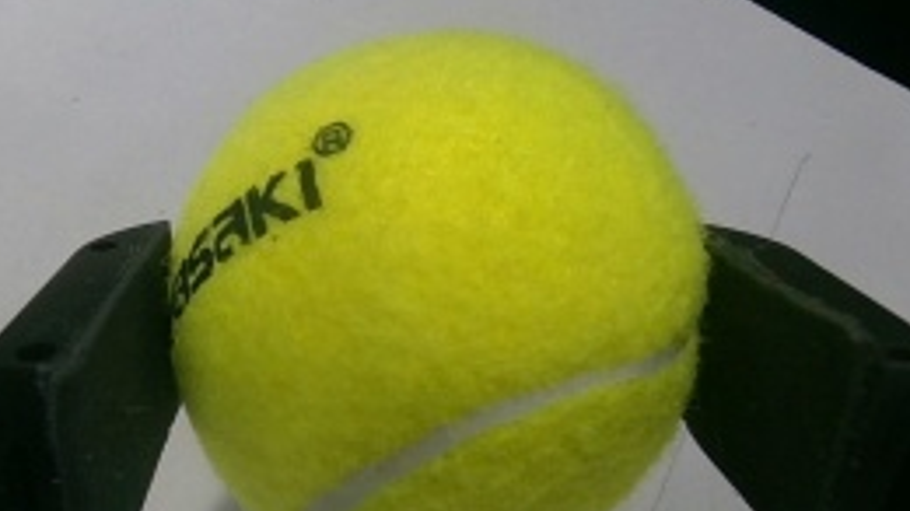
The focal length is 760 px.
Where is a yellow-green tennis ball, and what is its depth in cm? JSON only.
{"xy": [442, 260], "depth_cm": 6.2}
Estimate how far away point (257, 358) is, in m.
0.069
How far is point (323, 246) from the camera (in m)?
0.064
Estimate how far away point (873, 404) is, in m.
0.072
